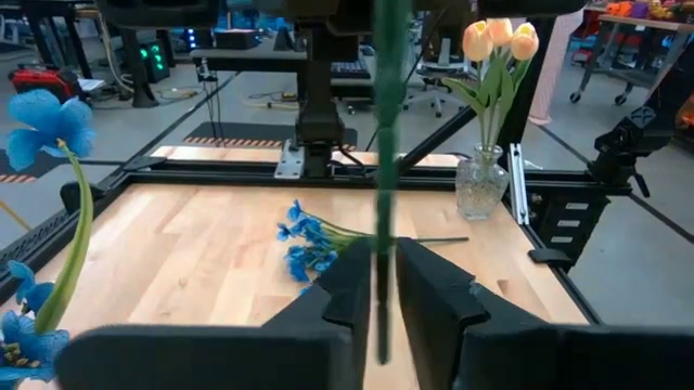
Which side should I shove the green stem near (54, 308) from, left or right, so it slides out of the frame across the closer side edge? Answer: right
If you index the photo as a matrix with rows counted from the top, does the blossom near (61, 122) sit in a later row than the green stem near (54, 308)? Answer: no
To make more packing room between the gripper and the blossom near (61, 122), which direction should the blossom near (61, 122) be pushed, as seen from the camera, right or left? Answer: left
